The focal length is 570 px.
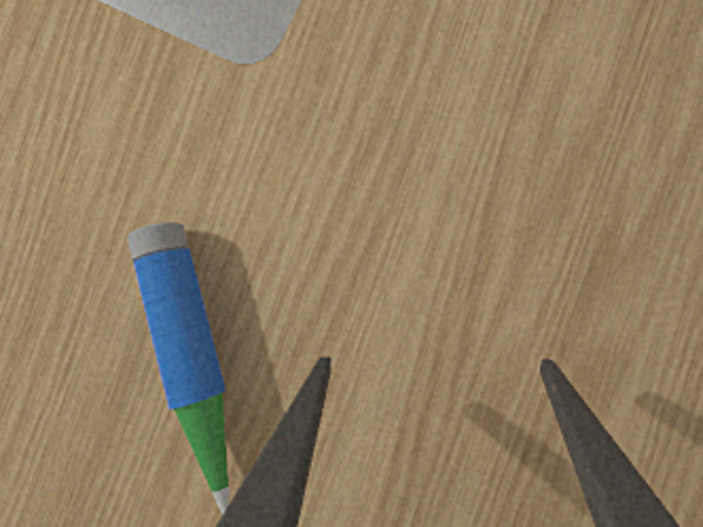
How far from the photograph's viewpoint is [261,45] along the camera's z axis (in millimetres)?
211

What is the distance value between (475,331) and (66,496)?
0.157 metres

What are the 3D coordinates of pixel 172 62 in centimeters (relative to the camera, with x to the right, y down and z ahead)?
(-6.6, -7.6, 21.8)

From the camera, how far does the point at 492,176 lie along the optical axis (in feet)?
0.631

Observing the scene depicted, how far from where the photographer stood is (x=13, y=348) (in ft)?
0.753

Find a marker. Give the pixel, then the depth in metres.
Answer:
[183,346], 0.196 metres

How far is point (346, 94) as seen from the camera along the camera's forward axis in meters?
0.204

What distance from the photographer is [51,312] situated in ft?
0.744

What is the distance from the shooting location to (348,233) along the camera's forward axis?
8.00 inches

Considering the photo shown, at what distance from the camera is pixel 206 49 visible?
215mm

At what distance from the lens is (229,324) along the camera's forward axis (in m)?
0.212

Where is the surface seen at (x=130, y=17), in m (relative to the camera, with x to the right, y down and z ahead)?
(-0.083, -0.094, 0.222)
